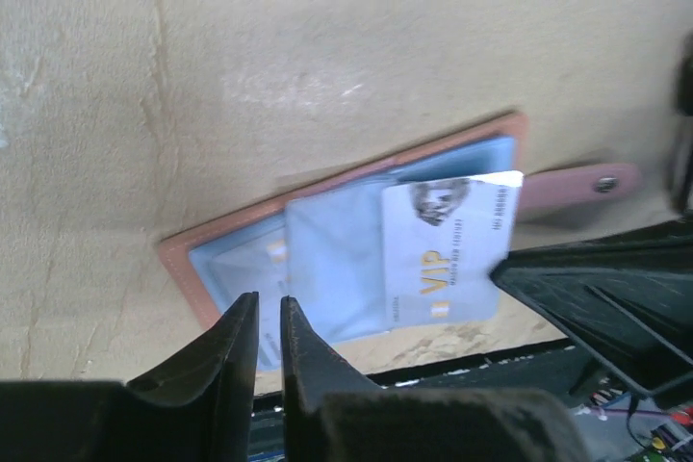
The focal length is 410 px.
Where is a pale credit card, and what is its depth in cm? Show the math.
Pixel: (448, 216)
Edge pixels: (384, 253), (508, 246)
Size in the image = √((508 - 384)² + (253 - 246)²) = 124 px
Actual size ≈ 5.4 cm
Distance = focal length × actual size / size in the image = 410 × 5.4 / 124 = 17.9 cm
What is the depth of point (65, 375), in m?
0.197
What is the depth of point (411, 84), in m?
0.149
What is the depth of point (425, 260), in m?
0.190
